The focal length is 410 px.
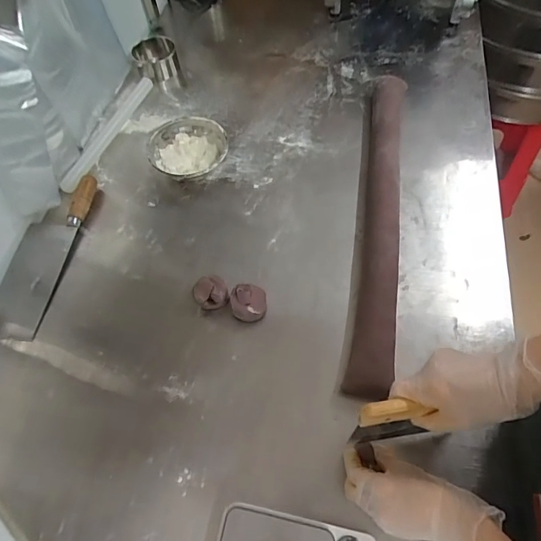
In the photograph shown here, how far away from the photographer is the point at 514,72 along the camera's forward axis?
3.567ft

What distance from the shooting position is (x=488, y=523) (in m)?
0.39

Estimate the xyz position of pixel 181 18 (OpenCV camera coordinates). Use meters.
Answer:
(-0.229, -0.645, 1.044)

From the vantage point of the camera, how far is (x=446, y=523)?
0.40 metres

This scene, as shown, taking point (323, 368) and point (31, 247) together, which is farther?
point (31, 247)

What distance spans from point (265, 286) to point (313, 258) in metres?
0.09

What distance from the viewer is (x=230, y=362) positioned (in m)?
0.59

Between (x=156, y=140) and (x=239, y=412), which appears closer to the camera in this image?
(x=239, y=412)

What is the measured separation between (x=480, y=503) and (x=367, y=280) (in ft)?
0.96

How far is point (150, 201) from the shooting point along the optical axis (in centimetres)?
73.3

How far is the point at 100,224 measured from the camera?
718 mm

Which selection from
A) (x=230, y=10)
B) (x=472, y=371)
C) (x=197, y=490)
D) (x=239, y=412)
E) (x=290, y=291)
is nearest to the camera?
(x=472, y=371)

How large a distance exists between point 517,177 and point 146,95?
1270 mm

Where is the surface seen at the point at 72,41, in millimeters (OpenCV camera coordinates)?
(-336, -388, 692)

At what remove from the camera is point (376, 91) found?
0.80 m

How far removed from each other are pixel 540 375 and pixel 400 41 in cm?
84.4

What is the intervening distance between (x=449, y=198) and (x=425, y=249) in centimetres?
12.1

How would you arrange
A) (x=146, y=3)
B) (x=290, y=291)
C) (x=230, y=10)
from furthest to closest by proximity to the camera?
(x=230, y=10) → (x=146, y=3) → (x=290, y=291)

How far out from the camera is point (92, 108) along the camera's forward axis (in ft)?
2.63

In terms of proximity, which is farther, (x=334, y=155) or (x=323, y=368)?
(x=334, y=155)

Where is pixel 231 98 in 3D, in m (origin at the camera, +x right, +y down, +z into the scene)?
(-0.083, -0.368, 0.870)

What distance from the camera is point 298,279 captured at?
65.5 centimetres

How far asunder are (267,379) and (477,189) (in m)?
0.50
